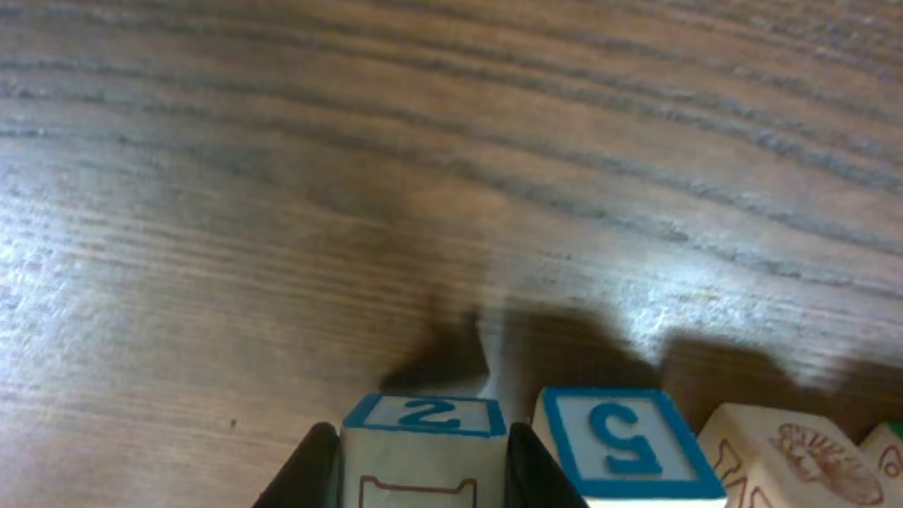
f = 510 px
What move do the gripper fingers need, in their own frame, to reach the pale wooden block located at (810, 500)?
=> 7.5 cm to the right, then 1.1 cm down, then 0.2 cm back
